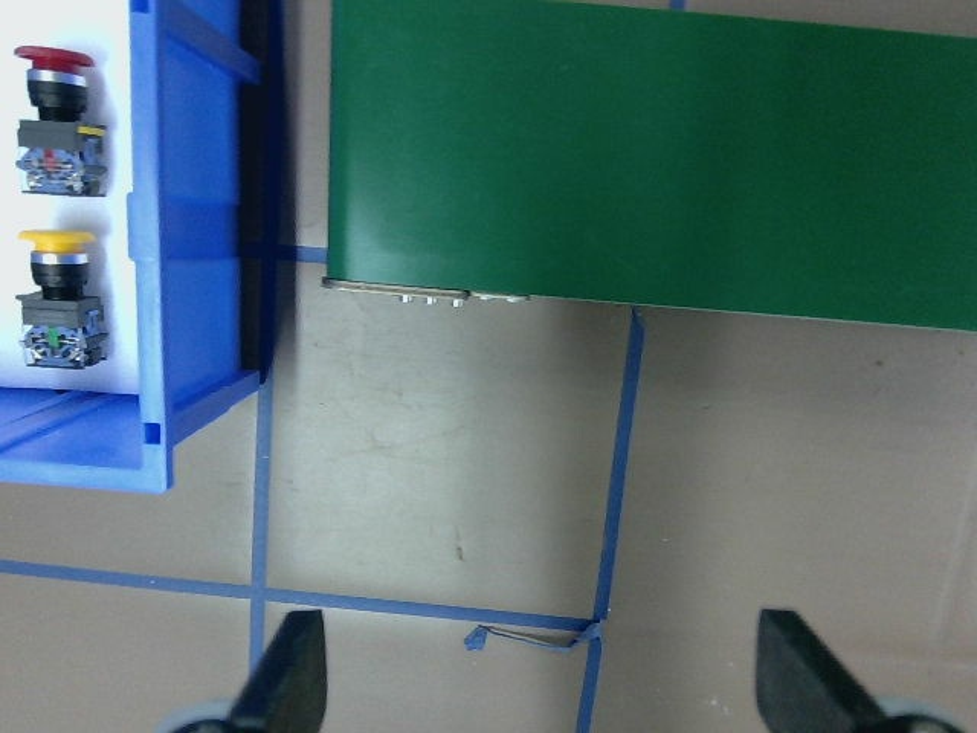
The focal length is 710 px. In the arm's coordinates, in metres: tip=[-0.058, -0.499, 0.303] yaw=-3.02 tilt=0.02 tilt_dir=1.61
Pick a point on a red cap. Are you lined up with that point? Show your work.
Red cap: pixel (52, 60)
Spot straight below the gripper: (515, 391)
Gap right in the picture ≈ -0.246 m
Gap up in the picture ≈ 0.197 m
Picture right, in the arm's axes = (cos(yaw), sin(yaw)) = (cos(-3.02), sin(-3.02)) = (-0.993, -0.121)
Picture up, in the arm's axes = (-sin(yaw), cos(yaw)) = (0.121, -0.993)
Move = gap right × picture right + gap up × picture up = -0.246 × (-0.993, -0.121) + 0.197 × (0.121, -0.993) = (0.268, -0.166) m
New position = tip + move = (-0.058, -0.499) + (0.268, -0.166) = (0.210, -0.665) m
Length of the move = √(0.268² + (-0.166)²) = 0.315 m
Lined up (within 0.02 m)? 0.315 ≥ 0.02, so no
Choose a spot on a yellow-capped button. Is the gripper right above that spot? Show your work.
Yellow-capped button: pixel (49, 240)
Spot straight below the gripper: (515, 391)
Gap right in the picture ≈ -0.261 m
Gap up in the picture ≈ 0.102 m
Picture right, in the arm's axes = (cos(yaw), sin(yaw)) = (cos(-3.02), sin(-3.02)) = (-0.993, -0.121)
Picture up, in the arm's axes = (-sin(yaw), cos(yaw)) = (0.121, -0.993)
Move = gap right × picture right + gap up × picture up = -0.261 × (-0.993, -0.121) + 0.102 × (0.121, -0.993) = (0.272, -0.070) m
New position = tip + move = (-0.058, -0.499) + (0.272, -0.070) = (0.214, -0.569) m
Length of the move = √(0.272² + (-0.070)²) = 0.281 m
Lined up (within 0.02 m)? 0.281 ≥ 0.02, so no
